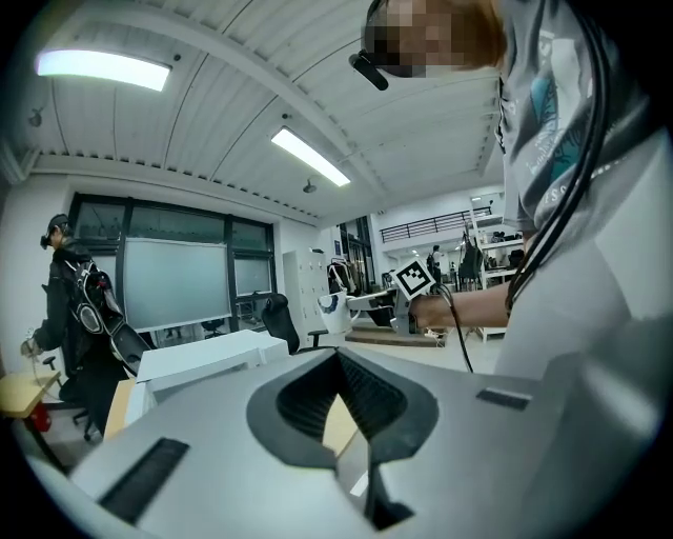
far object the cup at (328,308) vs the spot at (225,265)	spot at (225,265)
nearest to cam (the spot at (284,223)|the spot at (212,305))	spot at (212,305)
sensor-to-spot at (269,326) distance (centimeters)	133
